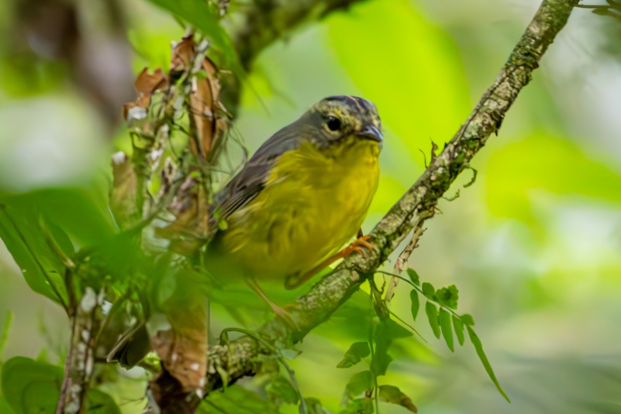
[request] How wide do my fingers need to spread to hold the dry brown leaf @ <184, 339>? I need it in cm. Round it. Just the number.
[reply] 2
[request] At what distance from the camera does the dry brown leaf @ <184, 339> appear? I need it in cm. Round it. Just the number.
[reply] 32
